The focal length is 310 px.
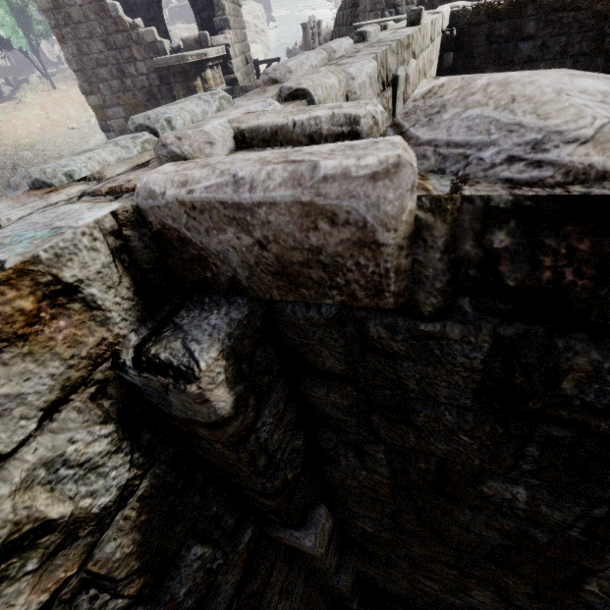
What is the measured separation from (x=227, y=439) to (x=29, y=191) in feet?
3.91

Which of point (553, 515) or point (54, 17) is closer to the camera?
point (553, 515)

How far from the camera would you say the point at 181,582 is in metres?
1.24

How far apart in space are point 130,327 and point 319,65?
9.78 feet

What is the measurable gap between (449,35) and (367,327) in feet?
30.5

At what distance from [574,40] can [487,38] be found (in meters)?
1.73

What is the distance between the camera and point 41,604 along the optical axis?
777 mm

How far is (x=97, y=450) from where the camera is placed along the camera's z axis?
86 cm

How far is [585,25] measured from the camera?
21.4 feet

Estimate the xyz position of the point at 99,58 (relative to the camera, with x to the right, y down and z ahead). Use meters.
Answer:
(-7.52, -9.04, 11.56)

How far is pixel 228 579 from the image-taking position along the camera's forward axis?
5.15ft

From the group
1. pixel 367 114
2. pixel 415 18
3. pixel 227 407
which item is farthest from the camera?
pixel 415 18

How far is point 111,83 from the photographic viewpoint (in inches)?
475

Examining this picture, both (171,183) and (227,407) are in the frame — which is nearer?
(171,183)

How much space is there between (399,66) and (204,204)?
13.0 ft

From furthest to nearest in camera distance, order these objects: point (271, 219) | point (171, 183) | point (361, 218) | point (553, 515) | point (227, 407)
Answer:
point (553, 515) → point (227, 407) → point (171, 183) → point (271, 219) → point (361, 218)

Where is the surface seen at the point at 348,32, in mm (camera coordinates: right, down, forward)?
(1712, -10763, 12383)

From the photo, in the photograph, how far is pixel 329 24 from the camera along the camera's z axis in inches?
2396

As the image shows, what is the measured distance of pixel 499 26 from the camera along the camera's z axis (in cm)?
697

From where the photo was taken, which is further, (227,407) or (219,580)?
(219,580)

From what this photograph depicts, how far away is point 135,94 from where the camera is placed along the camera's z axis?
1232cm

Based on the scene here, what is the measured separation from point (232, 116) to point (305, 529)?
206 cm

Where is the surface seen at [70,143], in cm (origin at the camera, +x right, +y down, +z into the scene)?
(-2615, -1798, 3520)
